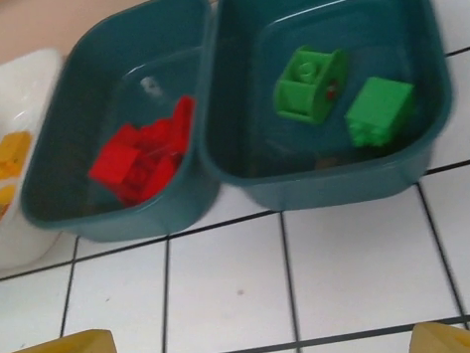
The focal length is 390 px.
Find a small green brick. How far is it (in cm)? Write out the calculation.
Location: (382, 108)
Endpoints: (357, 146), (399, 81)
Size in the image = sqrt((399 - 357)^2 + (146 - 81)^2) = 77 px
Actual size: about 5.3 cm
Depth = focal length * actual size / size in the image = 390 * 5.3 / 77 = 26.8 cm
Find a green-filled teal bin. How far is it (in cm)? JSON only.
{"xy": [368, 9], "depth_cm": 36.0}
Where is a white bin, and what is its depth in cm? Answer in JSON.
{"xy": [6, 101], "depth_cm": 48.1}
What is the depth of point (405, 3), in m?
0.318
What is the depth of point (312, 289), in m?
0.265
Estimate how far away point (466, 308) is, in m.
0.227
